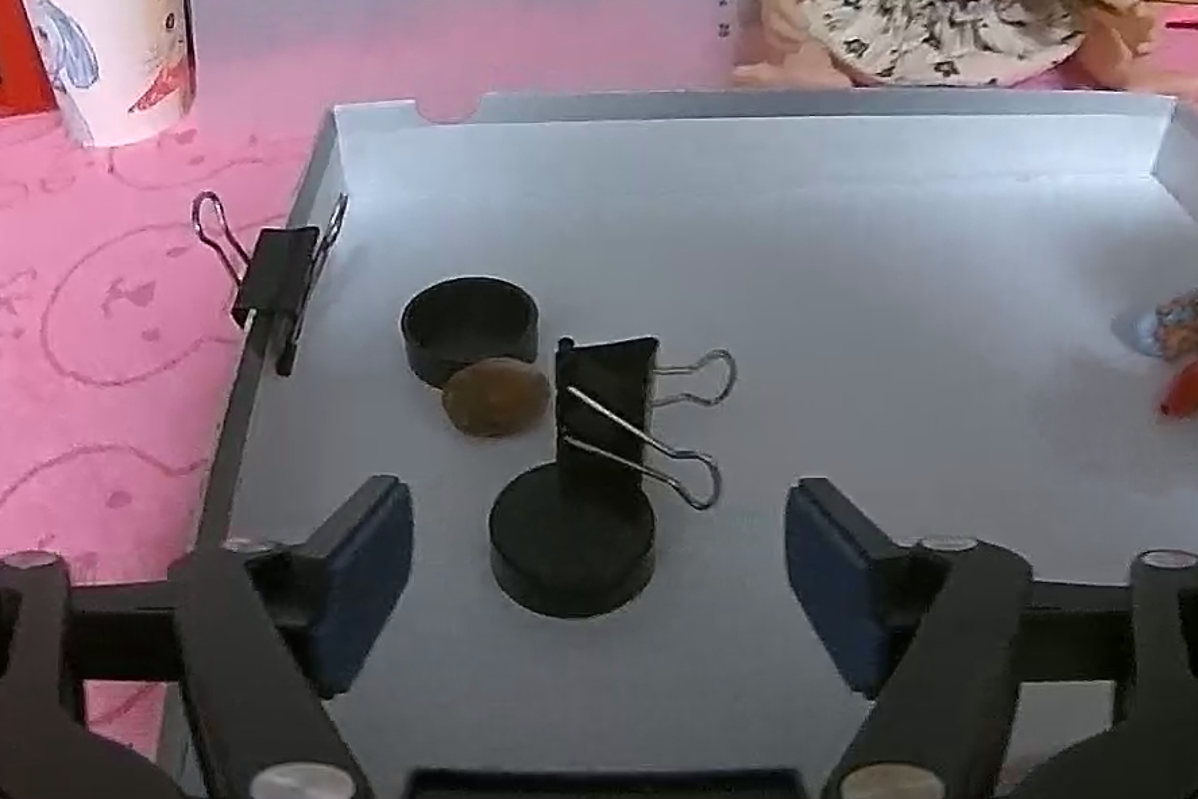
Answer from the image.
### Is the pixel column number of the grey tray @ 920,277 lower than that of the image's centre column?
no

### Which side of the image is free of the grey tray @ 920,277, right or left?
left

